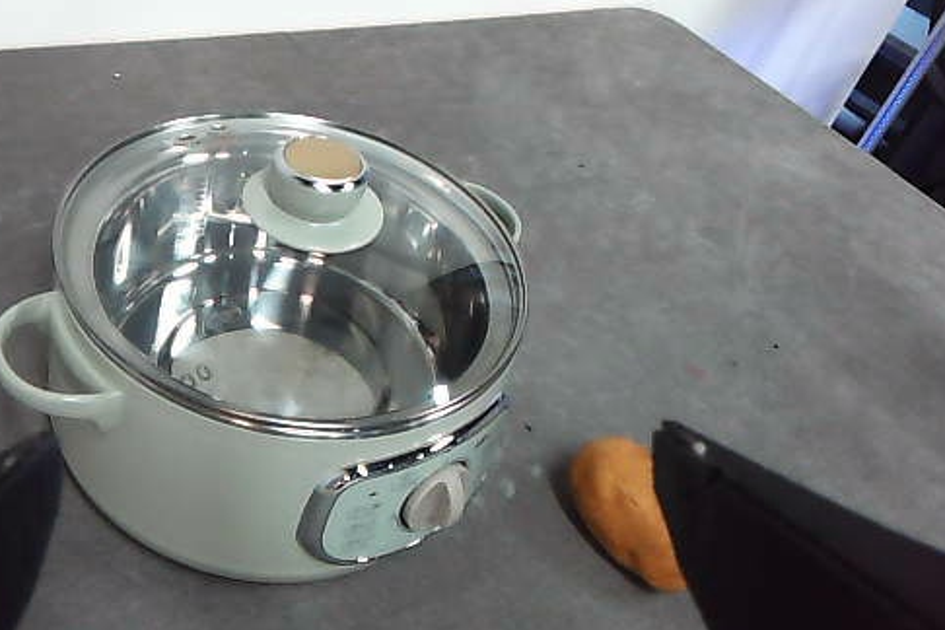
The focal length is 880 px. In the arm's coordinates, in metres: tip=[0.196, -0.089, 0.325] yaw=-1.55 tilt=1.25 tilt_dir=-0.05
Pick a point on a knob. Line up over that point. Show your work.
Knob: at (432, 508)
Where the gripper would land: below the image
Gap right in the image ≈ 0.078 m
Gap up in the image ≈ 0.163 m
Image right, in the arm's axes = (cos(yaw), sin(yaw)) = (cos(-1.55), sin(-1.55)) = (0.021, -1.000)
Image up, in the arm's axes = (-sin(yaw), cos(yaw)) = (1.000, 0.021)
Move = gap right · image right + gap up · image up = 0.078 · (0.021, -1.000) + 0.163 · (1.000, 0.021) = (0.165, -0.075) m
Goal = tip + move = (0.196, -0.089) + (0.165, -0.075) = (0.361, -0.164) m
Length of the move = √(0.165² + (-0.075)²) = 0.181 m
Lined up before the move (within 0.02 m)? 0.181 ≥ 0.02, so no
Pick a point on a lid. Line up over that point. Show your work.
Lid: at (294, 315)
Where the gripper would land: below the image
Gap right in the image ≈ 0.012 m
Gap up in the image ≈ 0.339 m
Image right, in the arm's axes = (cos(yaw), sin(yaw)) = (cos(-1.55), sin(-1.55)) = (0.021, -1.000)
Image up, in the arm's axes = (-sin(yaw), cos(yaw)) = (1.000, 0.021)
Move = gap right · image right + gap up · image up = 0.012 · (0.021, -1.000) + 0.339 · (1.000, 0.021) = (0.339, -0.005) m
Goal = tip + move = (0.196, -0.089) + (0.339, -0.005) = (0.535, -0.094) m
Length of the move = √(0.339² + (-0.005)²) = 0.339 m
Lined up before the move (within 0.02 m)? 0.339 ≥ 0.02, so no
